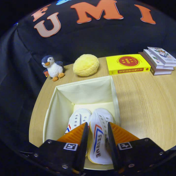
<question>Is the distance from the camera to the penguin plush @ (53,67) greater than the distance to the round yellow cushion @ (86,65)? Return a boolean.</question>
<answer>True</answer>
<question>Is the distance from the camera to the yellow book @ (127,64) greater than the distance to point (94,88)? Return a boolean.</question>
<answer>True</answer>
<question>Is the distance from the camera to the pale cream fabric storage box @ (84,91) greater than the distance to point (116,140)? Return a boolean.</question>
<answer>True</answer>
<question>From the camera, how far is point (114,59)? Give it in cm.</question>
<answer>47.8 cm</answer>
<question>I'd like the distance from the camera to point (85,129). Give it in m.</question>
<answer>0.115 m</answer>
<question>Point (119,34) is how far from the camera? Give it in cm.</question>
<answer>45.2 cm</answer>
